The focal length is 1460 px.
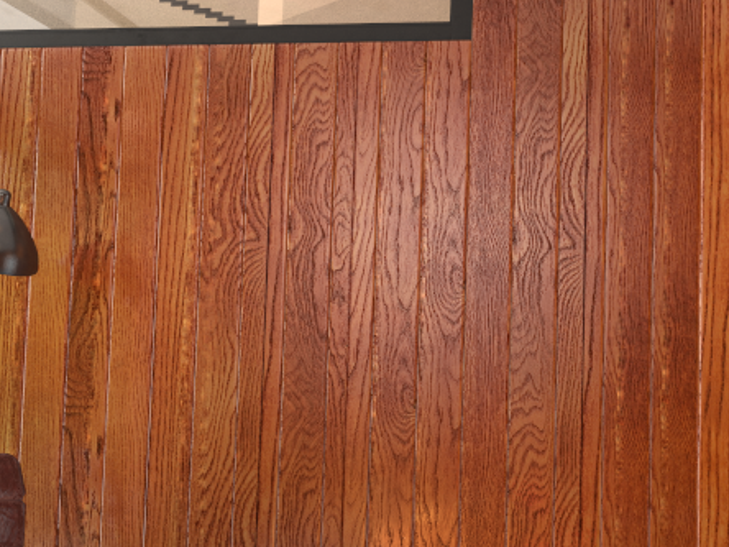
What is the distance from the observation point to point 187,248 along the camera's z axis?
390cm

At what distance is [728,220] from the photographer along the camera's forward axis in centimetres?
358

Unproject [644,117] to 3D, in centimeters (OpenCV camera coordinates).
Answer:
(71, -40, 366)

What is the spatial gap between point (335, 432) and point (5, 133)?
4.05ft

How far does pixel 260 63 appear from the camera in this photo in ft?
12.8

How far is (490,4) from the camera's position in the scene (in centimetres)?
379

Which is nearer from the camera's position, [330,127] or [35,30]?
[330,127]

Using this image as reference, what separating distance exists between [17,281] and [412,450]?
3.85 ft

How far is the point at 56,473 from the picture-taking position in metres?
3.91

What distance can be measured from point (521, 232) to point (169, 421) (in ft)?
3.42

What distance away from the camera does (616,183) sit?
3658mm

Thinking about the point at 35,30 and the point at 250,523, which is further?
the point at 35,30

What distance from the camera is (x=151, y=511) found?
3.84 m

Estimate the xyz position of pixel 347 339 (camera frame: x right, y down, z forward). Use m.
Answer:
(-0.04, 0.17, 3.77)

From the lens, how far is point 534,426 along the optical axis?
3.63 metres

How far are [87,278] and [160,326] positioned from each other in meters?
0.24

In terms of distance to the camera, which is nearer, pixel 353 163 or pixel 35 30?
pixel 353 163

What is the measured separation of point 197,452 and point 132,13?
1213 millimetres

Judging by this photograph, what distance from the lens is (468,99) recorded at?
12.4 feet

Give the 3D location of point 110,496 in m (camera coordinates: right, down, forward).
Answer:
(-0.66, 0.58, 3.87)

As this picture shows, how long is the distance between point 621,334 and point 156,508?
129 cm
